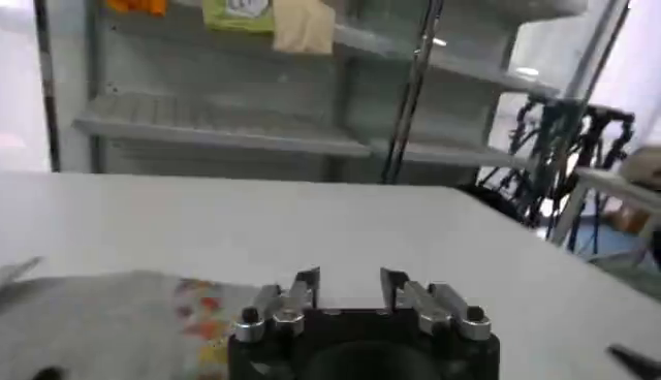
At what distance from the camera does point (636, 43) appear?
approx. 274 cm
Judging by depth only, is point (392, 258) nearer to the viewer than point (481, 218)? Write 1 for yes and 0 for no.
1
Say which is nearer to the lens: point (225, 109) or point (470, 220).
point (470, 220)
For point (447, 21) and point (618, 244), whose distance to the camera is larger?
point (618, 244)
